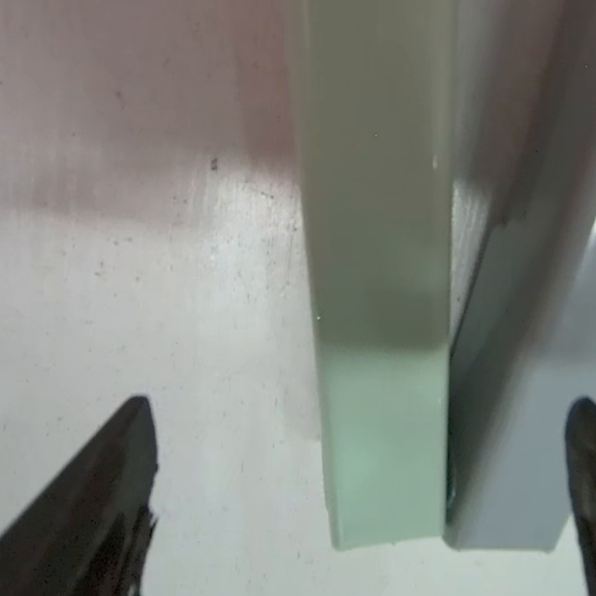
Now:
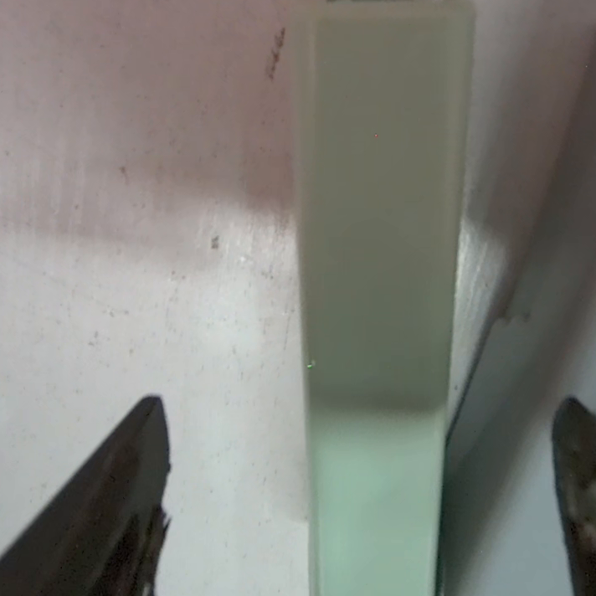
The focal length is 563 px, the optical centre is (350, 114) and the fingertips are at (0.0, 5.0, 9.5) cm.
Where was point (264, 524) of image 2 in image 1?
[277, 446]
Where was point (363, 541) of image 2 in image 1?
[376, 459]
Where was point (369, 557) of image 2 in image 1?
[382, 473]
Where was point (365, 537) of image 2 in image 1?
[377, 456]
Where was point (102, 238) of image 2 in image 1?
[102, 165]
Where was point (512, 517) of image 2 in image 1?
[511, 426]
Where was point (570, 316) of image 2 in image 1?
[561, 220]
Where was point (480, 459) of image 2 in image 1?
[482, 372]
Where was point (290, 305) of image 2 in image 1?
[292, 224]
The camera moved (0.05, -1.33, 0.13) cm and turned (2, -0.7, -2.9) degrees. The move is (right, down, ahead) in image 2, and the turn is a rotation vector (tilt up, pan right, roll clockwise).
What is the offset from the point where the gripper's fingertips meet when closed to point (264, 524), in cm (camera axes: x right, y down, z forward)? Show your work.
Same point in image 1: (277, 446)
Lens distortion: small
Without the rotation = (277, 446) rotated by (-2, 0.7, 2.9) degrees = (265, 468)
Parallax in y = 468 - 524 = -56 px
Pixels from centre = 468 - 114 = 354 px
Depth = (focal length * move down - pixels from centre * move ahead) / parallax = (563 * (-1.33) - 354 * 0.13) / (-56) = (-748.79 - 46.02) / (-56) = -794.81 / (-56) = 14.2 cm
Right of the camera: about -2.2 cm
Down from the camera: about 9.7 cm
From the fingertips = (right, down, depth) - fingertips = (-2.2, 9.7, 14.2) - (0.0, 5.0, 9.5) = (-2.2, 4.7, 4.7) cm
Between the fingers? no
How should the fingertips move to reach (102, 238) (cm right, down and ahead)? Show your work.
Same point in image 1: (102, 165)
Lens distortion: small
Without the rotation = (102, 165) rotated by (-2, 0.7, 2.9) degrees = (107, 172)
Parallax in y = 172 - 238 = -66 px
Pixels from centre = 172 - 114 = 58 px
Depth = (focal length * move down - pixels from centre * move ahead) / parallax = (563 * (-1.33) - 58 * 0.13) / (-66) = (-748.79 - 7.54) / (-66) = -756.33 / (-66) = 11.5 cm
Right of the camera = (x - centre x) * depth / focal length = (102 - 350) * 11.5 / 563 = -5.1 cm
Down from the camera = (y - centre y) * depth / focal length = (238 - 114) * 11.5 / 563 = 2.5 cm
From the fingertips = (right, down, depth) - fingertips = (-5.1, 2.5, 11.5) - (0.0, 5.0, 9.5) = (-5.1, -2.5, 2.0) cm
Between the fingers? no
